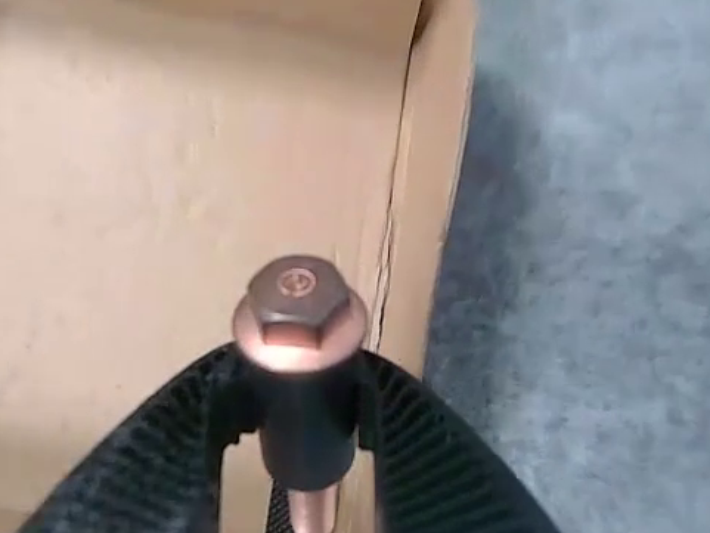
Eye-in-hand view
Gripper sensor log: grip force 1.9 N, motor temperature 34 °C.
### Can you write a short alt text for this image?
A black gripper holds a copper-coloured hex bolt with a black sleeve over a cardboard box.

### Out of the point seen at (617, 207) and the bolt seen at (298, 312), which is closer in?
the bolt

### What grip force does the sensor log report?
1.9 N

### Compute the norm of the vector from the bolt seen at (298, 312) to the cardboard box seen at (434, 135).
around 4.2 inches

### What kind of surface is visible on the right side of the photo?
It is a mottled blue-grey surface that looks like a floor.

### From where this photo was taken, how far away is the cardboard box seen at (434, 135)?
around 7.9 inches

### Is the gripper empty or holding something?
It is holding something between its two fingers.

